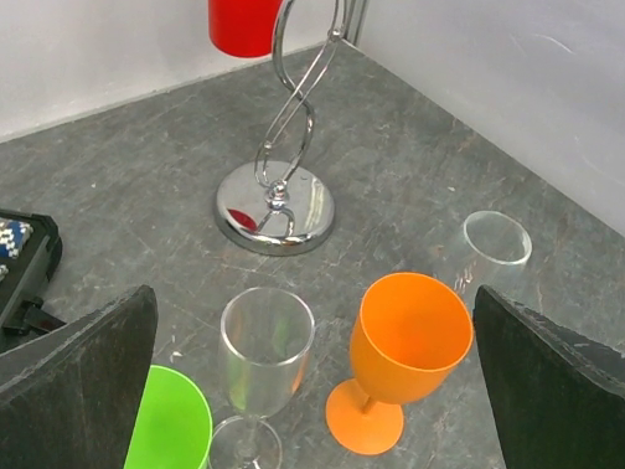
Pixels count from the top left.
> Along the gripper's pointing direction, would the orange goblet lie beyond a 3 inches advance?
Yes.
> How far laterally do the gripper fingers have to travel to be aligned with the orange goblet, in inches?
2.8 inches right.
